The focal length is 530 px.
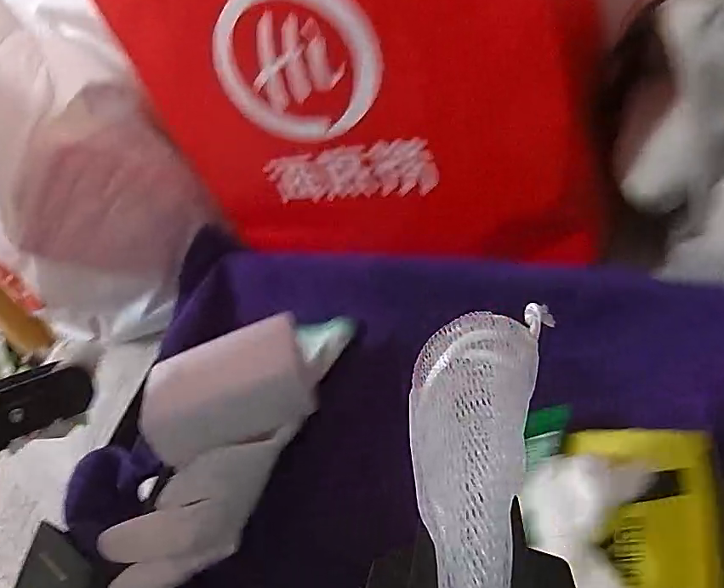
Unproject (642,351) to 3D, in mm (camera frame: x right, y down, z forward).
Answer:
(123, 23, 206)

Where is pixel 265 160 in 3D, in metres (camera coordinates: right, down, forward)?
(-0.054, -0.073, 0.276)

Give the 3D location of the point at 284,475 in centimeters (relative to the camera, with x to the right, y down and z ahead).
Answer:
(-4.1, 8.9, 25.2)

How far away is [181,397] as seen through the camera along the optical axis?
0.759 feet

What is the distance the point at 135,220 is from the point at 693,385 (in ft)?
1.12

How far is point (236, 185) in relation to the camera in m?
0.31

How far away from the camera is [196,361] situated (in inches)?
9.60

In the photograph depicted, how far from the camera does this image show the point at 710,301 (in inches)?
7.48

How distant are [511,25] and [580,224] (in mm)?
100

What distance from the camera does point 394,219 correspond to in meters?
0.27

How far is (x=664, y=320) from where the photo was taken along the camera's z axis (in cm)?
20.2

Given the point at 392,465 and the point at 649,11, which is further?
the point at 392,465

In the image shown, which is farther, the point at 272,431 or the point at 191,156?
the point at 191,156

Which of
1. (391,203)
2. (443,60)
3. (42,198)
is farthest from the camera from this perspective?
(42,198)

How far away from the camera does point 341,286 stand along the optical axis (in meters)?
0.30

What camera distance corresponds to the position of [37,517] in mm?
322

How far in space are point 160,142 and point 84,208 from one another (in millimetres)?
85

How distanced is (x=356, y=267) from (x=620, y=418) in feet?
0.53

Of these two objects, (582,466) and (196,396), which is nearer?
(582,466)

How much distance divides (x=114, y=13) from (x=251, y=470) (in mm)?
248

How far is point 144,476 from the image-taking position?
0.27 m

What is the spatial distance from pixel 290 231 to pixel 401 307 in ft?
0.28

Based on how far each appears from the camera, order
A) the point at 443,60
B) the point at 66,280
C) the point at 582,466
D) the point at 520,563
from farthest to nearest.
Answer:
1. the point at 66,280
2. the point at 443,60
3. the point at 582,466
4. the point at 520,563
